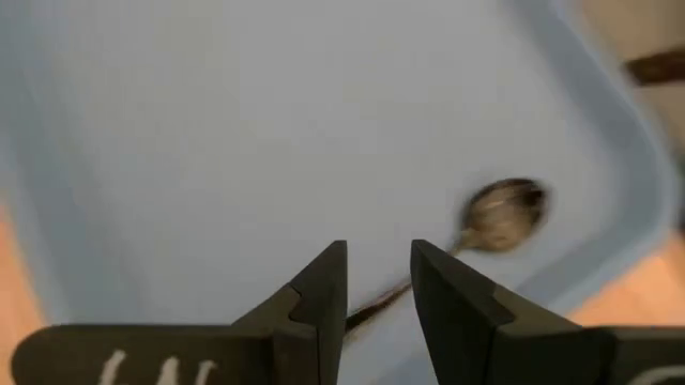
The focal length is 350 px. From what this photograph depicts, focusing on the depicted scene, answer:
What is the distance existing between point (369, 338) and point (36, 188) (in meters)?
0.180

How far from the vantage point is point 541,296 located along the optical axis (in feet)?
0.650

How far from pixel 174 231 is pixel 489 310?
158mm

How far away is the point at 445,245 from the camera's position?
19.8 centimetres

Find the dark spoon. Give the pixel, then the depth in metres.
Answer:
(500, 214), 0.203 metres

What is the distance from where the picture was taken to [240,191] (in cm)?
18.6

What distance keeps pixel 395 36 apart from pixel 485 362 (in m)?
0.222

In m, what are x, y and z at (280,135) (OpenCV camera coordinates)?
(-0.036, -0.034, 0.199)

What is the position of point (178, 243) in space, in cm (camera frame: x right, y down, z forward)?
(-8.3, 2.5, 17.3)

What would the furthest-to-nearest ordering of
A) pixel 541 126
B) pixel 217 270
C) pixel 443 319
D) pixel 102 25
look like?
pixel 541 126
pixel 102 25
pixel 217 270
pixel 443 319

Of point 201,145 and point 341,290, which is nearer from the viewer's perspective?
point 341,290

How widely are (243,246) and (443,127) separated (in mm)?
141

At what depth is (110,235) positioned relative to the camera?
0.168 metres

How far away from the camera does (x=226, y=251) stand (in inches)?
6.92

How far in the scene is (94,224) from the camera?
0.168m

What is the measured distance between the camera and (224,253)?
0.576ft

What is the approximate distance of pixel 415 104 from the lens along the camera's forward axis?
0.223 meters

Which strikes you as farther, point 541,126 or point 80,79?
point 541,126
